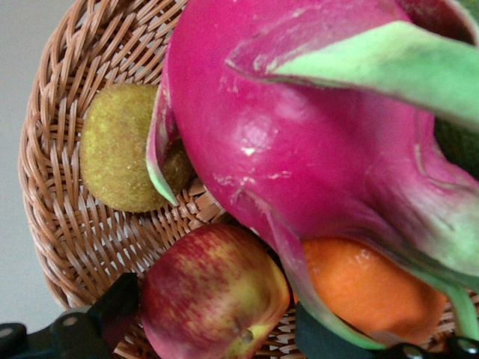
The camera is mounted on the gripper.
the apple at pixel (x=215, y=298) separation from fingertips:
5 centimetres
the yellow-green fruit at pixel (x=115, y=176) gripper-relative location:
5 centimetres to the left, then 7 centimetres up, then 2 centimetres back
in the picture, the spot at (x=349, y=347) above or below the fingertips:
below
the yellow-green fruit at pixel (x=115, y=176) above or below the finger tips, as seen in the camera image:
above
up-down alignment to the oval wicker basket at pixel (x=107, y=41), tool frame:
13 centimetres up
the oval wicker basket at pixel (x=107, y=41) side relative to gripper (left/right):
left
